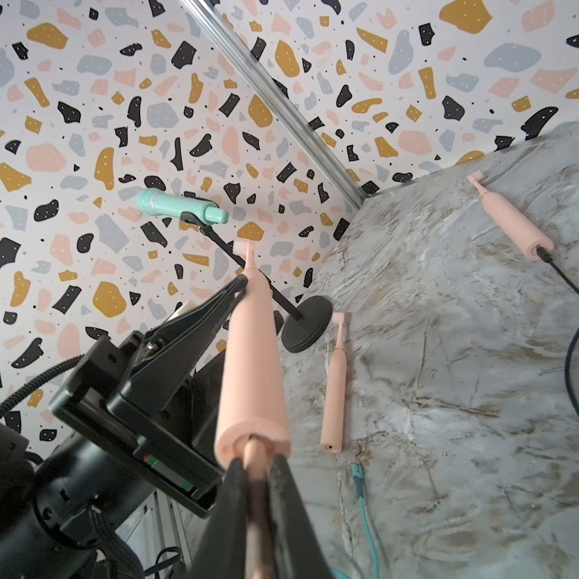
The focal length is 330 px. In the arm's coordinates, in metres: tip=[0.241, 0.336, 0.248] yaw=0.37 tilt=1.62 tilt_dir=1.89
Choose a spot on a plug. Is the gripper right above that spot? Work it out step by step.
Plug: at (255, 446)
Spot straight below the gripper: (261, 473)
Gap right in the picture ≈ 0.004 m
Gap up in the picture ≈ 0.003 m
Picture right, in the arm's axes = (cos(yaw), sin(yaw)) = (cos(0.37), sin(0.37)) = (0.932, 0.362)
Picture up, in the arm's axes = (-sin(yaw), cos(yaw)) = (-0.362, 0.932)
Move = gap right * picture right + gap up * picture up = 0.004 * (0.932, 0.362) + 0.003 * (-0.362, 0.932) = (0.003, 0.004) m
Goal = tip + move = (0.241, 0.336) + (0.003, 0.004) = (0.244, 0.340) m
Length of the move = sqrt(0.003^2 + 0.004^2) = 0.005 m
Lined up (within 0.02 m)? 0.005 < 0.02, so yes
